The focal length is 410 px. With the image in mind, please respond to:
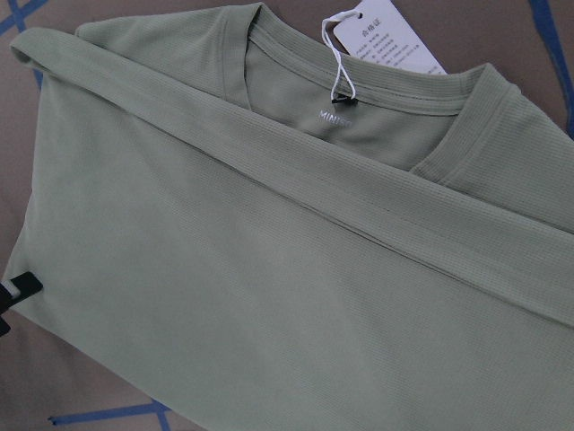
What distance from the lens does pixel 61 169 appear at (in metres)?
0.386

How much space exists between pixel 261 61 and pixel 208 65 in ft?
0.143

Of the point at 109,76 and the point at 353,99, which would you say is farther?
the point at 109,76

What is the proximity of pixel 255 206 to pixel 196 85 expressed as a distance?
0.107m

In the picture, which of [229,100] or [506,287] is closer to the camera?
[506,287]

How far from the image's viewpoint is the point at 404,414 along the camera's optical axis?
312mm

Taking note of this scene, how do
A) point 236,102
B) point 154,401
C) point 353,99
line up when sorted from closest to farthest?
point 353,99 → point 236,102 → point 154,401

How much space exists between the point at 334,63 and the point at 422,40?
0.060 meters

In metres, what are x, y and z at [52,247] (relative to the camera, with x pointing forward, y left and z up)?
(0.404, 0.230, -0.032)

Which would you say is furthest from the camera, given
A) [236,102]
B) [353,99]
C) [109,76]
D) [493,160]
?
[109,76]

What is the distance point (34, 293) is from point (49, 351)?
6.9 centimetres

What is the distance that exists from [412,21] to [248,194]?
168 mm

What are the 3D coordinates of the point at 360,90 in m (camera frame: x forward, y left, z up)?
(0.290, -0.051, 0.087)

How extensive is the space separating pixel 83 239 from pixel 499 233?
352 mm

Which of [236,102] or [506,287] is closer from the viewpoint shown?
[506,287]

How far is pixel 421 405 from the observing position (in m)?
0.307

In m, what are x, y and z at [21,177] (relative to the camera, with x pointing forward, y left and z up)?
(0.403, 0.259, 0.036)

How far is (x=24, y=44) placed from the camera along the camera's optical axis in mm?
372

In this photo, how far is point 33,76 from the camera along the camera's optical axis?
37.8 centimetres

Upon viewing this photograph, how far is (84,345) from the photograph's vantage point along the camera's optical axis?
1.347ft

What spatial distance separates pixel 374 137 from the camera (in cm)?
29.2

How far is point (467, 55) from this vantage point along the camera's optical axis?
0.265m

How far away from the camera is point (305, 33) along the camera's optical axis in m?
0.296
